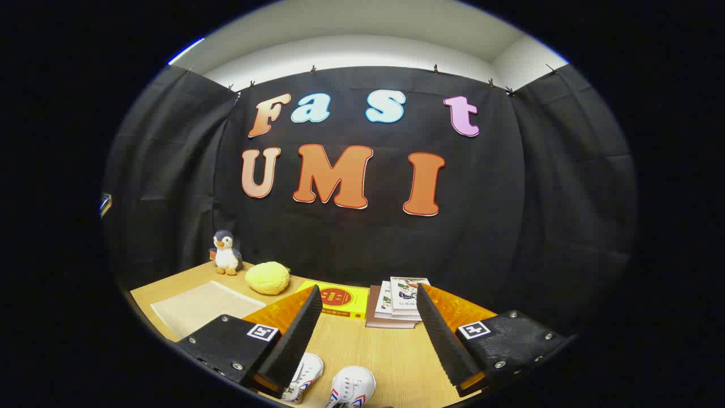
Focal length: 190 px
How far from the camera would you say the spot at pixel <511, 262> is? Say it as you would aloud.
seven hundred forty millimetres

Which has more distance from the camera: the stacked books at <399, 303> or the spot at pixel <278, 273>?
the spot at pixel <278, 273>

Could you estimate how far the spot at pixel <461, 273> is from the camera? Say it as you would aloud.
seven hundred eighty-six millimetres

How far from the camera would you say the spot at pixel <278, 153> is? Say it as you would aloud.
eight hundred forty-six millimetres

